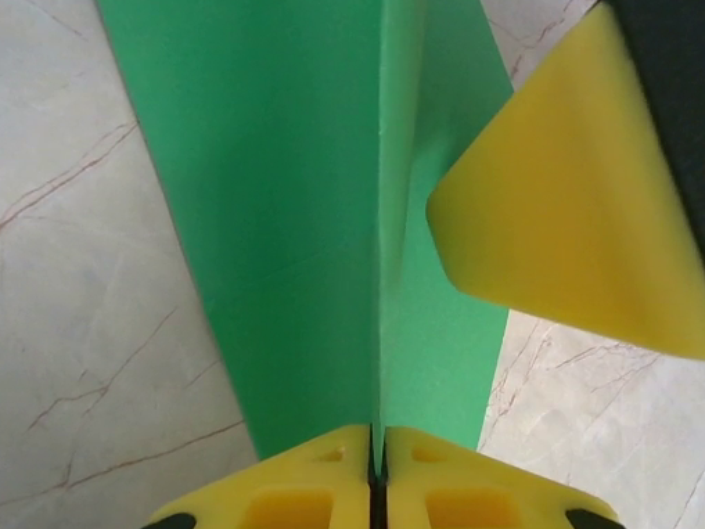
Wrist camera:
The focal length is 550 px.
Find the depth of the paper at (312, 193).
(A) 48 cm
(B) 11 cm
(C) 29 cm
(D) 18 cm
(B) 11 cm
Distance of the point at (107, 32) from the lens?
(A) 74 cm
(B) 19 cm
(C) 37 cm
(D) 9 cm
(D) 9 cm
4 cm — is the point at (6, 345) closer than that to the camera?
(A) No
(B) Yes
(A) No
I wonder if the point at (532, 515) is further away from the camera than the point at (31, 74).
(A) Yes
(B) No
(B) No
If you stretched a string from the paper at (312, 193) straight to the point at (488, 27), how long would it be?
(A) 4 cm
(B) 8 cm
(B) 8 cm
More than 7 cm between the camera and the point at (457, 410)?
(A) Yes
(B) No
(A) Yes
